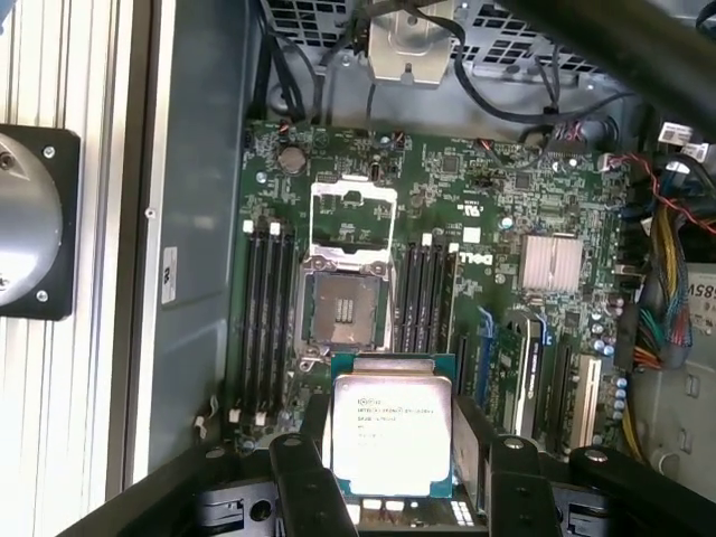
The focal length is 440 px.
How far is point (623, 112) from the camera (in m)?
0.346
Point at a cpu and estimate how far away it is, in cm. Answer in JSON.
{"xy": [392, 430], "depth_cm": 15.5}
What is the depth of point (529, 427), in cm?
28.7
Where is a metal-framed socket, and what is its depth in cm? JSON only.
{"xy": [348, 308], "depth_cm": 34.8}
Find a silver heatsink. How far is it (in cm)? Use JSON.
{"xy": [550, 265], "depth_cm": 34.0}
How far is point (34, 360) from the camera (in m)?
0.373
